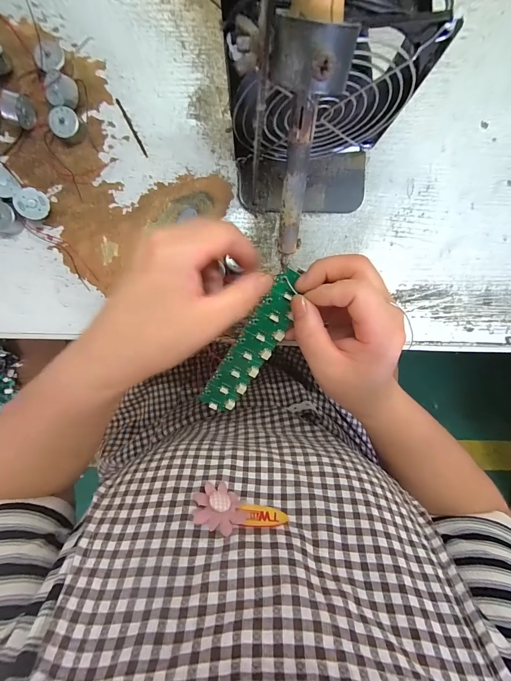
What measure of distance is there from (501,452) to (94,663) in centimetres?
124.1

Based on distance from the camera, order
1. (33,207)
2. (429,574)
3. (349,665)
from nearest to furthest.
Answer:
1. (349,665)
2. (429,574)
3. (33,207)

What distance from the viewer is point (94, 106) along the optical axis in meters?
0.26

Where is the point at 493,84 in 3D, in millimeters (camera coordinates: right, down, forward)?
(207, -222, 265)

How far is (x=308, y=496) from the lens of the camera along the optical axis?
22.4 centimetres

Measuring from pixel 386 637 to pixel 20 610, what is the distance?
7.98 inches

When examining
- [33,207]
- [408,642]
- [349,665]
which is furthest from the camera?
[33,207]

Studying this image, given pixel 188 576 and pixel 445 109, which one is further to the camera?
pixel 445 109

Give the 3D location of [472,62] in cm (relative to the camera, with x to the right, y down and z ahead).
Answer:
(18.5, -23.7, 26.0)

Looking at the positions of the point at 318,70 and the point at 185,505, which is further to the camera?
the point at 185,505

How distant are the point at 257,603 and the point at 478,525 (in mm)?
216

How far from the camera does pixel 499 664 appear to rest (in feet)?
0.52

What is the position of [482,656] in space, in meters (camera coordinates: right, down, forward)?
(0.121, 0.169, 0.163)

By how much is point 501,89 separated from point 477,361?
925 mm

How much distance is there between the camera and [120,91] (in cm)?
26.0

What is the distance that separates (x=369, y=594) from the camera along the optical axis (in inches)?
7.20

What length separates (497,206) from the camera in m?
0.28

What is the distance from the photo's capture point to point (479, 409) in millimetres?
1005

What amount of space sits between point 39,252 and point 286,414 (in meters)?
0.28

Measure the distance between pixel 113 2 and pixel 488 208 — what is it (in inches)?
14.43

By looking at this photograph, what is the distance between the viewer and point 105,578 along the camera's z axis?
6.81 inches

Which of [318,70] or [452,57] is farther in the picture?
[452,57]

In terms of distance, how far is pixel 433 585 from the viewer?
188mm
